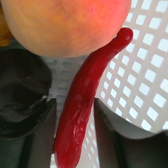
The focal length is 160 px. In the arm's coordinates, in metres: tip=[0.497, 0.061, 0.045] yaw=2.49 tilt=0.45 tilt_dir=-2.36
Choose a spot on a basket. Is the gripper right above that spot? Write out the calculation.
Basket: pixel (164, 45)
Going straight down, the gripper lands at: (74, 101)
Error right in the picture ≈ 0.054 m
Error up in the picture ≈ 0.058 m
Picture right, in the arm's axes = (cos(yaw), sin(yaw)) = (cos(2.49), sin(2.49)) = (-0.795, 0.606)
Picture up, in the arm's axes = (-sin(yaw), cos(yaw)) = (-0.606, -0.795)
Move = error right · picture right + error up · picture up = 0.054 · (-0.795, 0.606) + 0.058 · (-0.606, -0.795) = (-0.078, -0.013) m
Target = tip + move = (0.497, 0.061) + (-0.078, -0.013) = (0.419, 0.048) m
Length of the move = √((-0.078)² + (-0.013)²) = 0.079 m
Lined up (within 0.02 m)? 0.079 ≥ 0.02, so no
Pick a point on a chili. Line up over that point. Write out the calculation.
Chili: pixel (87, 82)
Going straight down, the gripper lands at: (74, 101)
Error right in the picture ≈ 0.009 m
Error up in the picture ≈ 0.028 m
Picture right, in the arm's axes = (cos(yaw), sin(yaw)) = (cos(2.49), sin(2.49)) = (-0.795, 0.606)
Picture up, in the arm's axes = (-sin(yaw), cos(yaw)) = (-0.606, -0.795)
Move = error right · picture right + error up · picture up = 0.009 · (-0.795, 0.606) + 0.028 · (-0.606, -0.795) = (-0.024, -0.017) m
Target = tip + move = (0.497, 0.061) + (-0.024, -0.017) = (0.473, 0.044) m
Length of the move = √((-0.024)² + (-0.017)²) = 0.029 m
Lined up already (within 0.02 m)? 0.029 ≥ 0.02, so no
